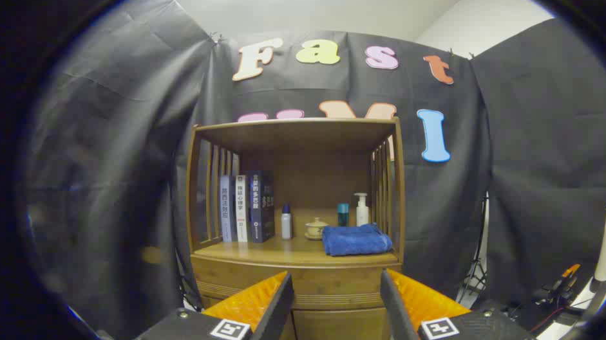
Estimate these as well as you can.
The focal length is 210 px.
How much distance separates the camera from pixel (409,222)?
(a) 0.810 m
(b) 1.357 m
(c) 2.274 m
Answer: a
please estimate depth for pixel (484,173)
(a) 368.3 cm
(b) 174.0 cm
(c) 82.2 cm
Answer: c
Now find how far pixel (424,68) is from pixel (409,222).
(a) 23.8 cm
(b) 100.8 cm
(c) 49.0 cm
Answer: b
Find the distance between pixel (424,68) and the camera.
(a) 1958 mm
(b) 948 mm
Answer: b
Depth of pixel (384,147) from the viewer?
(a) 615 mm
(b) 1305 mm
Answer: a
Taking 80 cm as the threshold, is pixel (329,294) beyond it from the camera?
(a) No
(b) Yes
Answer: a
